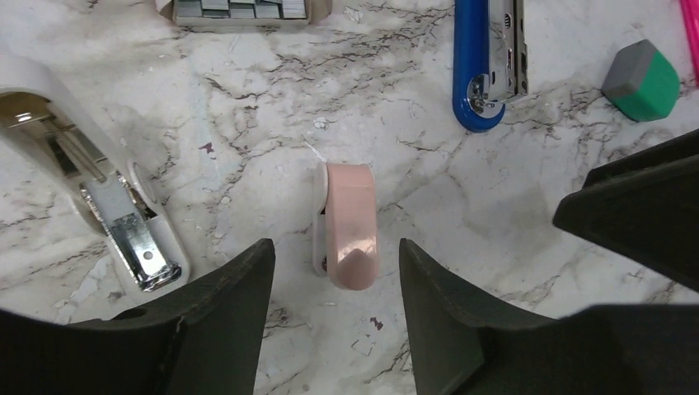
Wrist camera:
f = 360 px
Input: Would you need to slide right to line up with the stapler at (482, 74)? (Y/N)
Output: Y
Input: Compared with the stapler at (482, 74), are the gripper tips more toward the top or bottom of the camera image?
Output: bottom
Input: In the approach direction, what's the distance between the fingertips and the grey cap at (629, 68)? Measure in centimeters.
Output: 15.9 cm
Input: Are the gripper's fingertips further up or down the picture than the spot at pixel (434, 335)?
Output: up
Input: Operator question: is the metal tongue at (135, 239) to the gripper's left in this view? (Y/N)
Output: Y
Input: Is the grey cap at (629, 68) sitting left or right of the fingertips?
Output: right
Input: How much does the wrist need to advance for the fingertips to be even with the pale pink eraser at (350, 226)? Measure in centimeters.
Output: 1.8 cm
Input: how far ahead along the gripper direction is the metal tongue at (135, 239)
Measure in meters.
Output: 0.008 m
